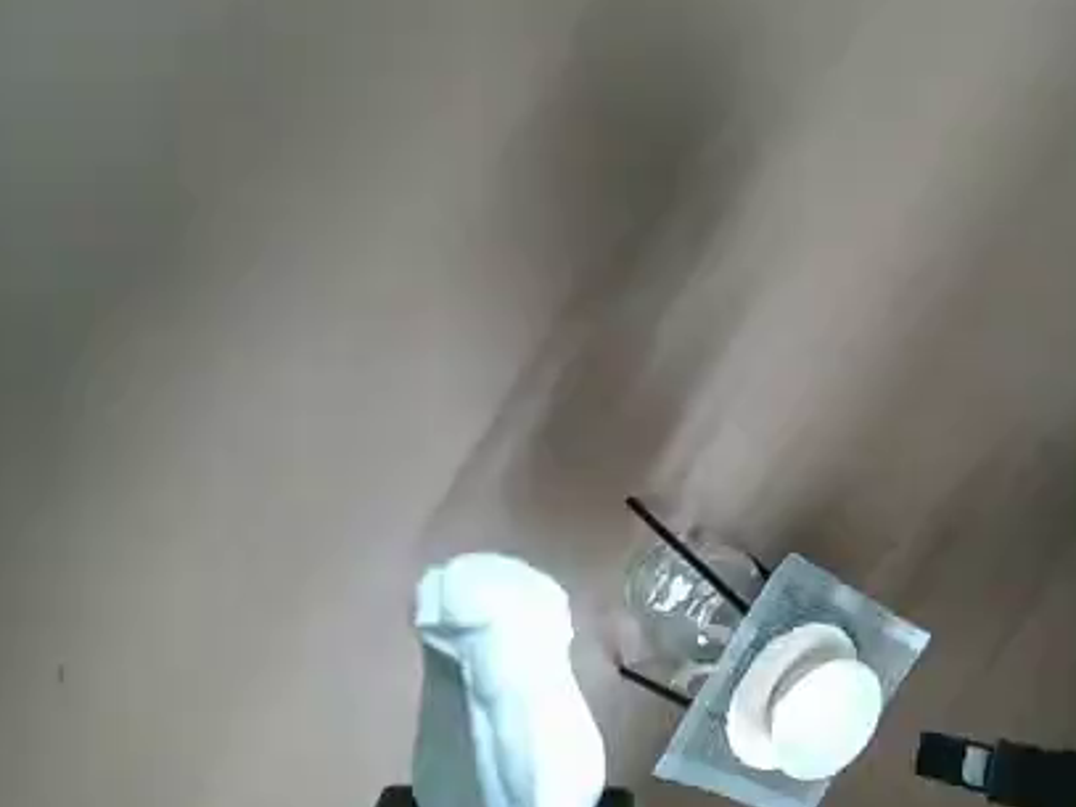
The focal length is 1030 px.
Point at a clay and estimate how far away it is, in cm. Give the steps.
Pixel: (503, 763)
Edge pixels: (413, 768), (603, 771)
Apparent span = √((603 − 413)² + (771 − 768)²) = 190 px
Real span ≈ 2.7 cm
Depth = focal length × real span ÷ apparent span = 1030 × 2.7 ÷ 190 = 14.6 cm
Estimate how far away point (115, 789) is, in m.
0.491
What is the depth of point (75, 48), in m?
0.381
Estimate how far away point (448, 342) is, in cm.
48.8
